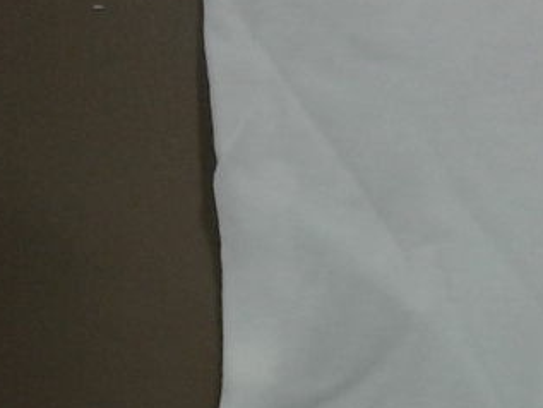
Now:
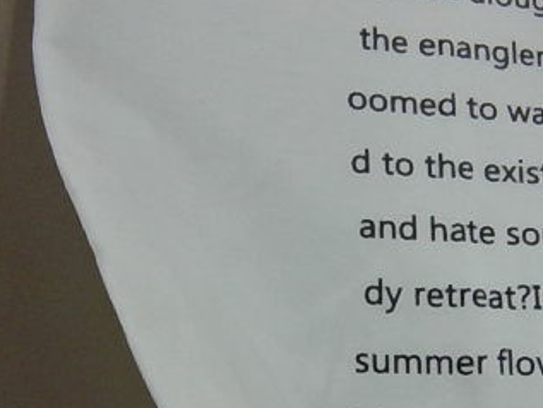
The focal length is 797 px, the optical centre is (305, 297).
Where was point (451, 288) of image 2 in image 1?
out of view
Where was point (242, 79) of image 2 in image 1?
out of view
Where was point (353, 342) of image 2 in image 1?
out of view
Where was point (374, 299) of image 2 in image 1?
out of view
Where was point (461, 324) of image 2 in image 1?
out of view
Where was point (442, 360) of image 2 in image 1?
out of view
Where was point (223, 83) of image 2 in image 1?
out of view
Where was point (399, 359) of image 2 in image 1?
out of view
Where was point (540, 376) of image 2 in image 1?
out of view
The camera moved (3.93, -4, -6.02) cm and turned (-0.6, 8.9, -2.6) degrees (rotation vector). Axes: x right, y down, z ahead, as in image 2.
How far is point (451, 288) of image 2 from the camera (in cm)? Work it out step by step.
In image 1: out of view, so can't triangulate
Estimated depth ≈ 26.7 cm
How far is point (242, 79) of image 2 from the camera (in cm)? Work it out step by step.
In image 1: out of view, so can't triangulate
Estimated depth ≈ 26.5 cm
